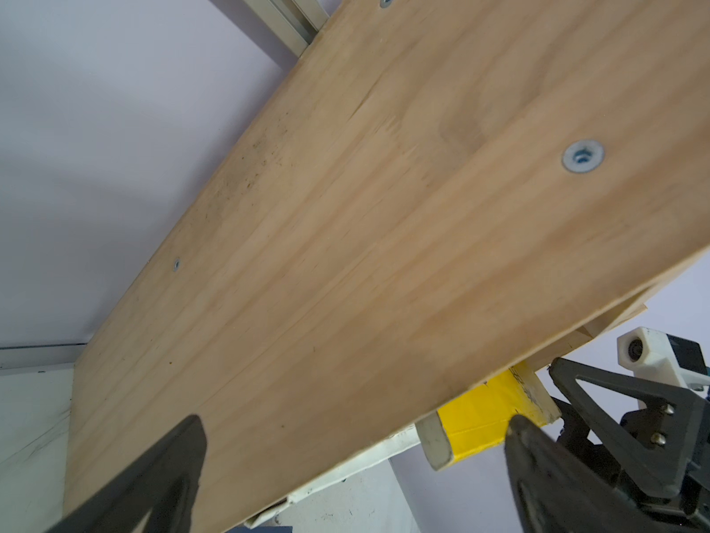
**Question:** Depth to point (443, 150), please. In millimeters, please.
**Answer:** 116mm

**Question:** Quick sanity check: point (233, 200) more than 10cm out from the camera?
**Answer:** yep

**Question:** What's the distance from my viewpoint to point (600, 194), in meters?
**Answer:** 0.084m

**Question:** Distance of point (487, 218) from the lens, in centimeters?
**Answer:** 10.2cm

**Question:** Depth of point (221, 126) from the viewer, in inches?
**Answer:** 9.2in

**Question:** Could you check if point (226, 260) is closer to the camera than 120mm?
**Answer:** nope

